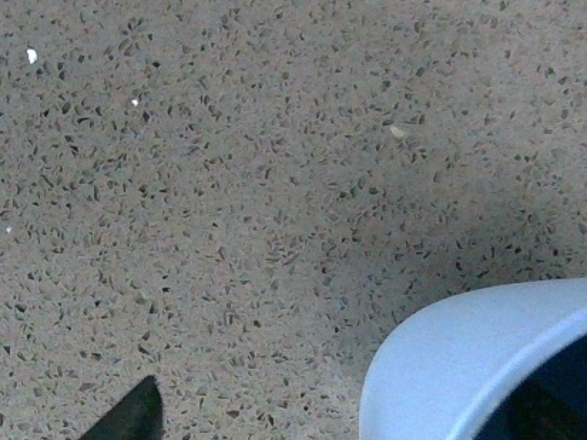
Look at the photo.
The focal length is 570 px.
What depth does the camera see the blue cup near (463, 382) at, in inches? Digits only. 2.8
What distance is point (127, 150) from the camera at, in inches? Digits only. 6.5
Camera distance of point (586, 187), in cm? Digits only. 16.8
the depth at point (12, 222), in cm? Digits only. 16.1
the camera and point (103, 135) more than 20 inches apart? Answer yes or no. no
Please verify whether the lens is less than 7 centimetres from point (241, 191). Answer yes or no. no
